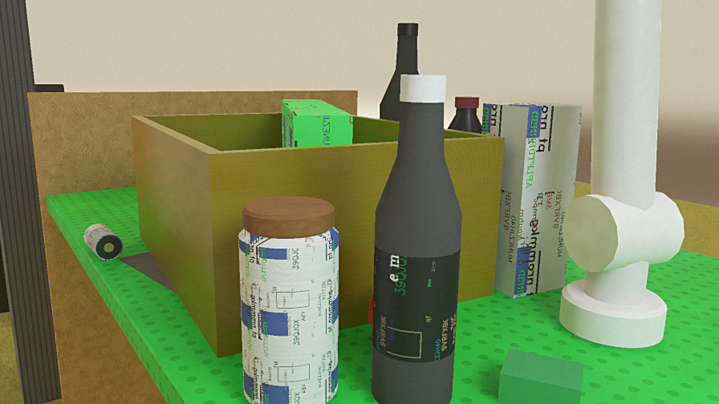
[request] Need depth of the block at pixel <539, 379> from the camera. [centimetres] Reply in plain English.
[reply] About 40.1 cm.
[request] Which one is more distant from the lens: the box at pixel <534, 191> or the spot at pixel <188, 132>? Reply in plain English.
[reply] The spot at pixel <188, 132> is farther.
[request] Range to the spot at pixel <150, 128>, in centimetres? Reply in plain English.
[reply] It's roughly 64.6 cm from the lens.
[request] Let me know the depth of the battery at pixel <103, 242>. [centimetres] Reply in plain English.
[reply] 69.6 cm from the camera.
